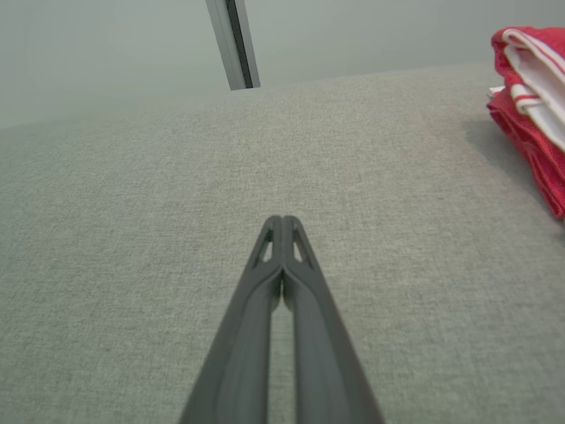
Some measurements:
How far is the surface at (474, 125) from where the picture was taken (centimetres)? 22.3 centimetres
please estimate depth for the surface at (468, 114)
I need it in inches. 9.3 inches
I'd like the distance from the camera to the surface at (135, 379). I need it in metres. 0.128 metres
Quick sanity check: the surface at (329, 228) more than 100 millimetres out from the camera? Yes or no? Yes
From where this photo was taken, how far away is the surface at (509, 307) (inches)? 4.9 inches
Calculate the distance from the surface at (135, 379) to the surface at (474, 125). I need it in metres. 0.277 metres
